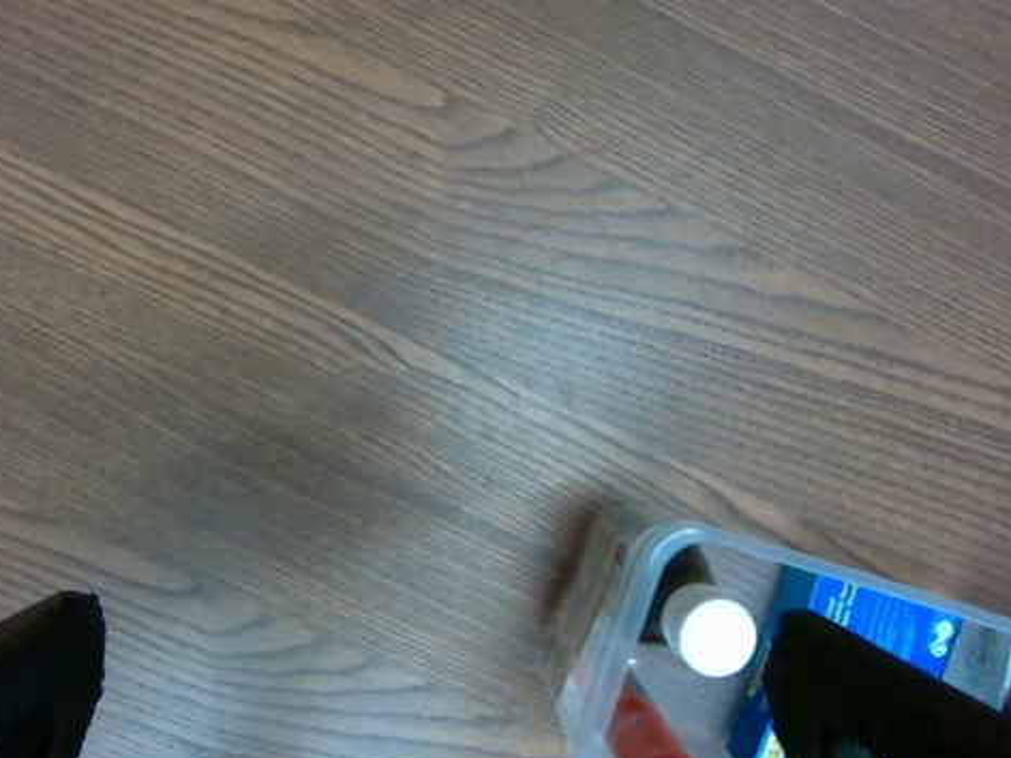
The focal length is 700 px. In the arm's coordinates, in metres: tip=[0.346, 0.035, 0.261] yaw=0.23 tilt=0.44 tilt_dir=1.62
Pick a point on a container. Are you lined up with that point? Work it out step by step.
Container: pixel (613, 654)
Going straight down, the gripper lands at: (389, 440)
Offset right in the image ≈ 0.088 m
Offset up in the image ≈ -0.076 m
Image right, in the arm's axes = (cos(yaw), sin(yaw)) = (cos(0.23), sin(0.23)) = (0.974, 0.228)
Image up, in the arm's axes = (-sin(yaw), cos(yaw)) = (-0.228, 0.974)
Move = offset right × image right + offset up × image up = 0.088 × (0.974, 0.228) + (-0.076) × (-0.228, 0.974) = (0.103, -0.054) m
New position = tip + move = (0.346, 0.035) + (0.103, -0.054) = (0.449, -0.019) m
Distance to move = √(0.103² + (-0.054)²) = 0.116 m
Lined up (within 0.02 m)? 0.116 ≥ 0.02, so no
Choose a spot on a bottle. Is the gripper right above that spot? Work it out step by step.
Bottle: pixel (699, 622)
Going straight down, the gripper lands at: (389, 440)
Offset right in the image ≈ 0.112 m
Offset up in the image ≈ -0.056 m
Image right, in the arm's axes = (cos(yaw), sin(yaw)) = (cos(0.23), sin(0.23)) = (0.974, 0.228)
Image up, in the arm's axes = (-sin(yaw), cos(yaw)) = (-0.228, 0.974)
Move = offset right × image right + offset up × image up = 0.112 × (0.974, 0.228) + (-0.056) × (-0.228, 0.974) = (0.122, -0.029) m
New position = tip + move = (0.346, 0.035) + (0.122, -0.029) = (0.468, 0.006) m
Distance to move = √(0.122² + (-0.029)²) = 0.125 m
Lined up (within 0.02 m)? 0.125 ≥ 0.02, so no
